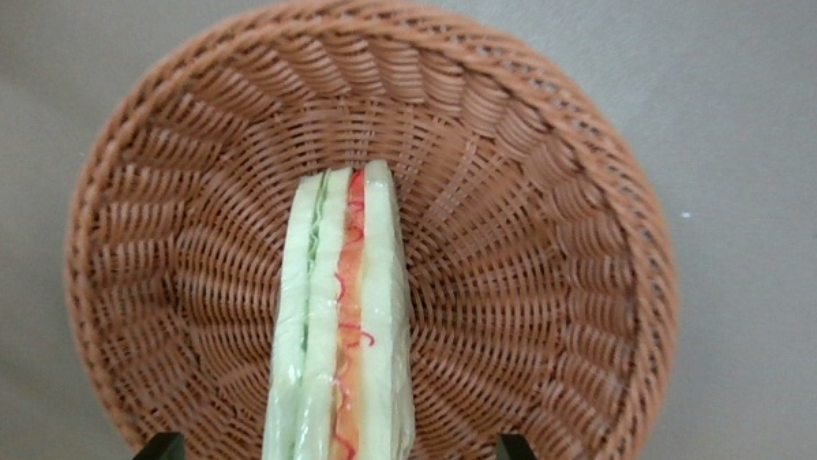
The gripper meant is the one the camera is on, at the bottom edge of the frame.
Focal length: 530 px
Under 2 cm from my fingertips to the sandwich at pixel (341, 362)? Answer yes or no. No.
